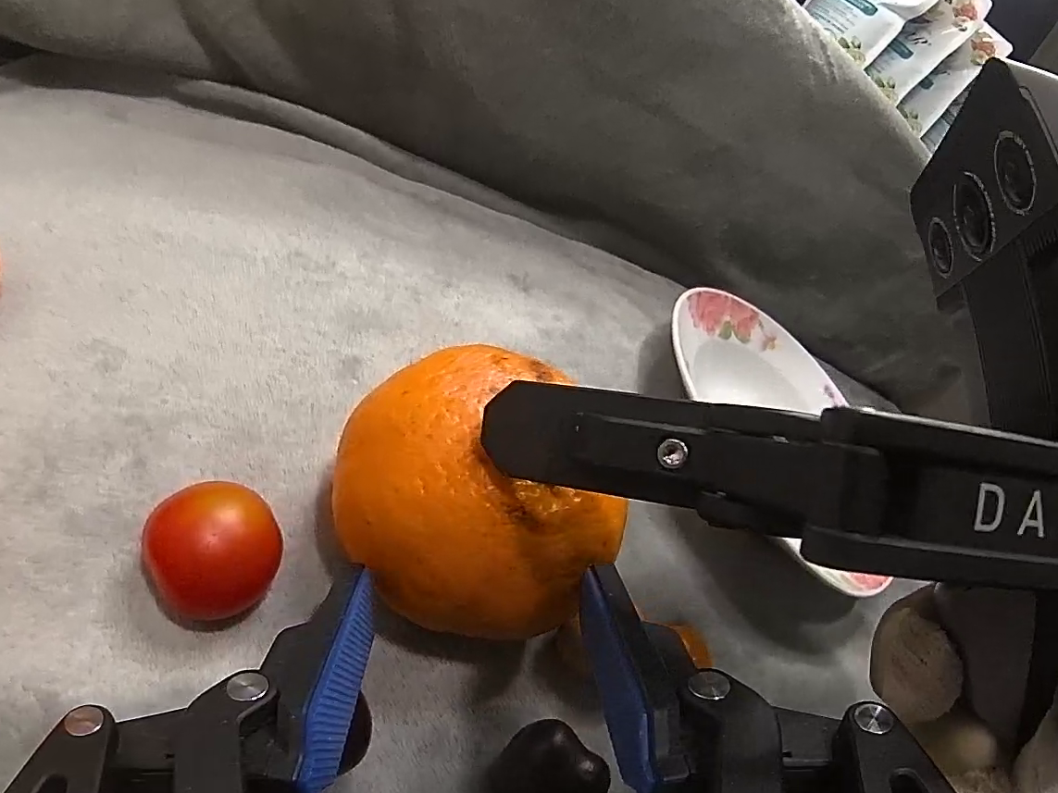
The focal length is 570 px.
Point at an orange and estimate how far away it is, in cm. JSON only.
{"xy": [434, 501], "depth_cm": 11.3}
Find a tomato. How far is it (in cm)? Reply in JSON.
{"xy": [211, 546], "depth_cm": 10.8}
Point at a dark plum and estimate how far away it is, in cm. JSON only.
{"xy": [544, 769], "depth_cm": 11.4}
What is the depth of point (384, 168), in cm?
26.3
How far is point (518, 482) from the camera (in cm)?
11.4
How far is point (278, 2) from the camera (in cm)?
19.5
